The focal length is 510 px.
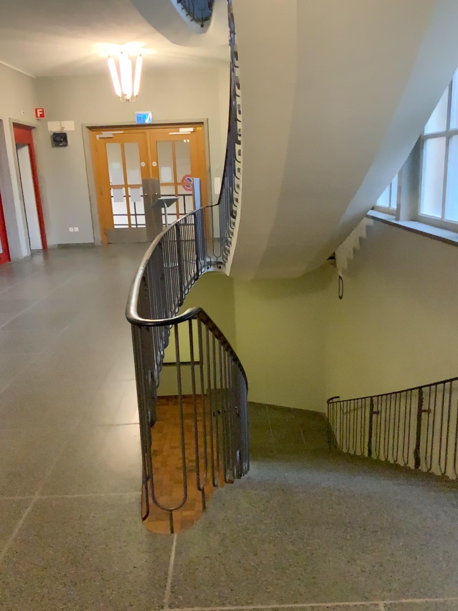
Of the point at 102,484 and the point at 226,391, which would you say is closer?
the point at 102,484

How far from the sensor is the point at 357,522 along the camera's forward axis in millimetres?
2070

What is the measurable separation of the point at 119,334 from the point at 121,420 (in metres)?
1.66

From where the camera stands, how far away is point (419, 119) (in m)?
4.03

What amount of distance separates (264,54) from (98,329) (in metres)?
2.80

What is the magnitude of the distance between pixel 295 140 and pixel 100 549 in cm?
330

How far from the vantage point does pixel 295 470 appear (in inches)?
132

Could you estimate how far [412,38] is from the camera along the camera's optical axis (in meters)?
3.11

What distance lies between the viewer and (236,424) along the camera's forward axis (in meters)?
3.19

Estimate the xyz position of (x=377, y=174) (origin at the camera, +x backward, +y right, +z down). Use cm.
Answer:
(-486, 143, -120)

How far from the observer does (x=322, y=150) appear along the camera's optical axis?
4281 millimetres

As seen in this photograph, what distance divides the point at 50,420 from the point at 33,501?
821 mm

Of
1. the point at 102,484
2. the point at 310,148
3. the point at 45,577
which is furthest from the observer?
the point at 310,148

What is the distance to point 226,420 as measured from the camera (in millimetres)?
3145

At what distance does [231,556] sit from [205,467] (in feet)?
1.27

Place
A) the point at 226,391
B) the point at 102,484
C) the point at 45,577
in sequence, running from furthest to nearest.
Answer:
the point at 226,391 > the point at 102,484 > the point at 45,577

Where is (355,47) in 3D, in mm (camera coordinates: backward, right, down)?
(-3166, 799, -1573)

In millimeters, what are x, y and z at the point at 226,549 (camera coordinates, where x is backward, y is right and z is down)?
(-1963, -5, 972)

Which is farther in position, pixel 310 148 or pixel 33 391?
pixel 310 148

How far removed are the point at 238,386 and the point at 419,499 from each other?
1.34 metres

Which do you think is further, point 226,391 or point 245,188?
point 245,188

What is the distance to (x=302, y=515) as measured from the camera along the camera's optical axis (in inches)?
83.7

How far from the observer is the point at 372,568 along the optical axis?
184cm
